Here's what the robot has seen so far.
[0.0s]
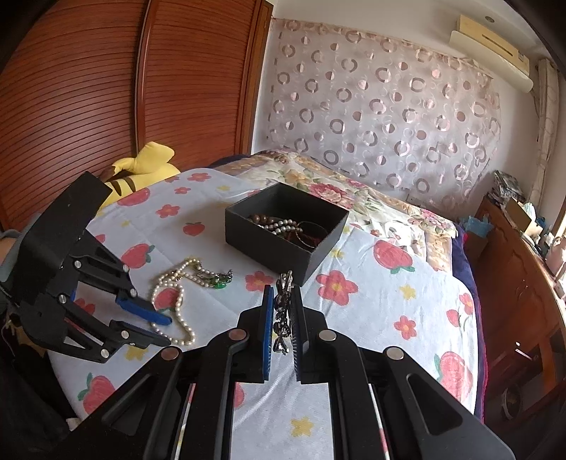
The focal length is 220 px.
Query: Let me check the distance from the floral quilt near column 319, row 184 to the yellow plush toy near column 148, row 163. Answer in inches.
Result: 35.1 inches
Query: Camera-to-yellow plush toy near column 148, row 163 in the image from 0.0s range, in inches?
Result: 24.5 inches
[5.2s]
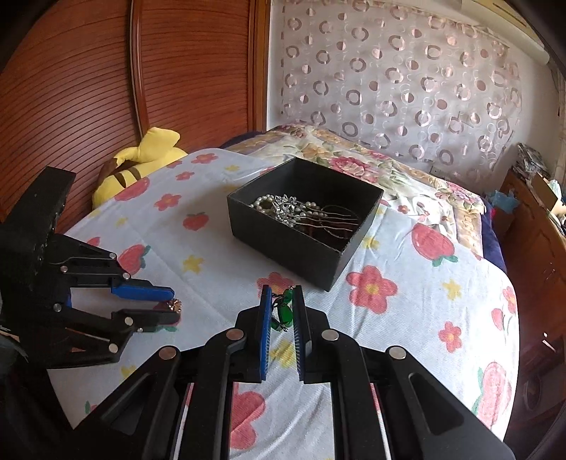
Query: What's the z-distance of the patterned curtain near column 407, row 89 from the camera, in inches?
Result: 49.7 inches
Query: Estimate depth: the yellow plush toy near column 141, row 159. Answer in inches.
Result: 22.7 inches
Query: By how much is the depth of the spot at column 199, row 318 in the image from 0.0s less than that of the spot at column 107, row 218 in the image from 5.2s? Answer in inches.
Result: 2.7 inches
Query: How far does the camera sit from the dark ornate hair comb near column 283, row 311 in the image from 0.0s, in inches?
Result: 4.3 inches
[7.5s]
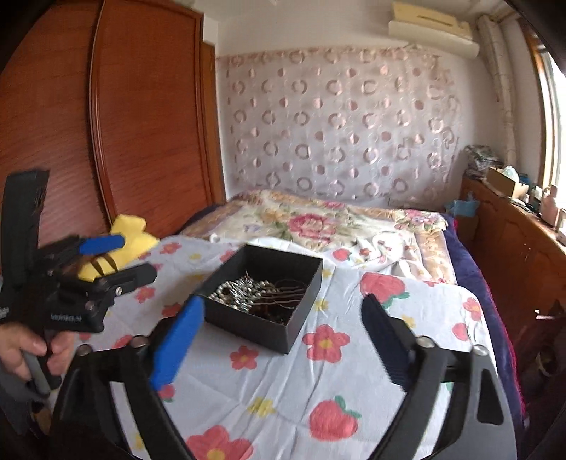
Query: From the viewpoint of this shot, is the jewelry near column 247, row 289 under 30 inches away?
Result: Yes
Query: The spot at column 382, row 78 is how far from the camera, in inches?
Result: 53.9 inches
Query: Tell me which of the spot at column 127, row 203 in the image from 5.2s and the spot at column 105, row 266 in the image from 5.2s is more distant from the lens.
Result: The spot at column 127, row 203 in the image from 5.2s
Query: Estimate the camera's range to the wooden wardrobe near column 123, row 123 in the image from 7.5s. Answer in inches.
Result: 26.2 inches
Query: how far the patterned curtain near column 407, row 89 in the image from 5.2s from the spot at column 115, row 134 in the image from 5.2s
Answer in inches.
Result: 78.7 inches
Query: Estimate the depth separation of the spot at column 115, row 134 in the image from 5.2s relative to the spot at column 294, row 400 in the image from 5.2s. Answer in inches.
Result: 18.1 inches
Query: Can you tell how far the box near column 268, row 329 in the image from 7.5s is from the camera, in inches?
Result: 8.3 inches
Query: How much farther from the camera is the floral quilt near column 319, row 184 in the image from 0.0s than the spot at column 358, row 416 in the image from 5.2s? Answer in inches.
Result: 46.1 inches
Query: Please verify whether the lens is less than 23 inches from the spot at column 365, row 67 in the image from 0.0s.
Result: No
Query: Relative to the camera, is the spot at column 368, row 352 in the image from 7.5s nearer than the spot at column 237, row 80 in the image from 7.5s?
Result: Yes
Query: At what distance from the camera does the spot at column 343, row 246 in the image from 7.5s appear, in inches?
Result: 37.2 inches
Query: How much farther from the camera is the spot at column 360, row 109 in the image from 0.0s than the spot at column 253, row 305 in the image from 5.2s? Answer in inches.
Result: 56.8 inches
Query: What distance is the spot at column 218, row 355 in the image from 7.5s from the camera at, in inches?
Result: 8.9 inches
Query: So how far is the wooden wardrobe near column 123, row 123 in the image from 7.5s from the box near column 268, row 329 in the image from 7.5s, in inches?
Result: 39.6 inches
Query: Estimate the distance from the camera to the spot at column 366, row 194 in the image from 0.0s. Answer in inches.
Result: 48.0 inches
